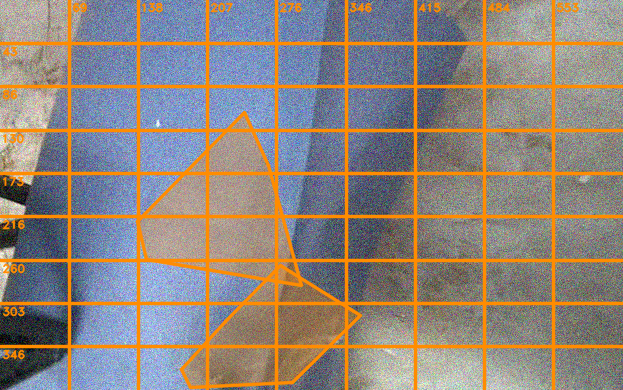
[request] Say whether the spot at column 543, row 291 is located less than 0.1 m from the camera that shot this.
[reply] no
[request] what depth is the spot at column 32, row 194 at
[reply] 0.147 m
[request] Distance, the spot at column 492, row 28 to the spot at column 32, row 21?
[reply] 0.331 m
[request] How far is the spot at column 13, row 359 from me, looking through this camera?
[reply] 0.119 m
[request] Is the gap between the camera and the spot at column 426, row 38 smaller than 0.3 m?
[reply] yes
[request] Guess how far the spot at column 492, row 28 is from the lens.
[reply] 0.167 m
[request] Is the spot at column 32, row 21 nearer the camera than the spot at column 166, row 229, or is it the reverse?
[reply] the spot at column 166, row 229
